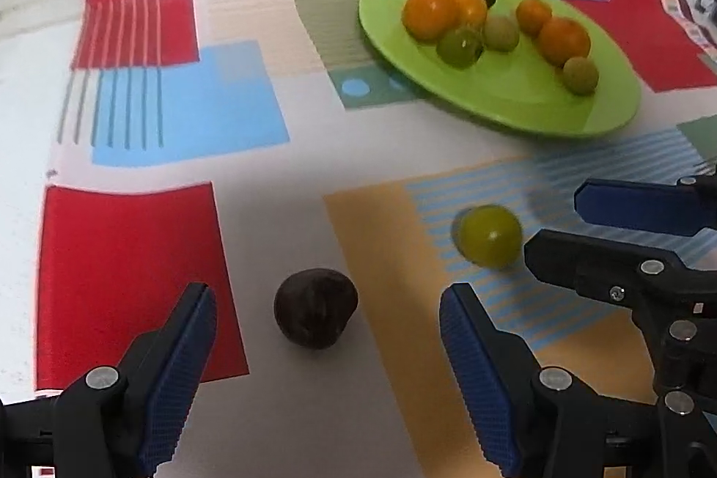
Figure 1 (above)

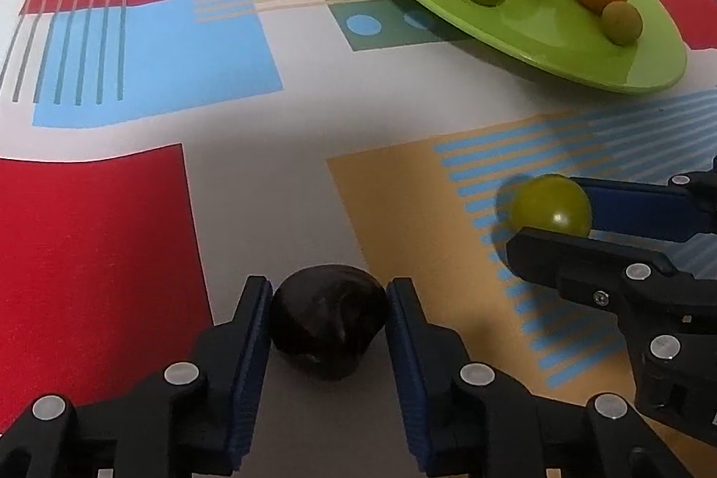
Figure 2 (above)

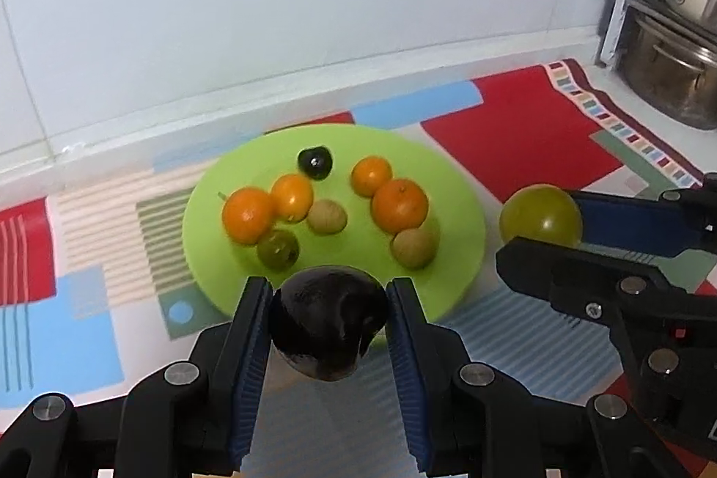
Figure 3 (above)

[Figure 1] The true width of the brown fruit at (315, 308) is 2.8 cm.
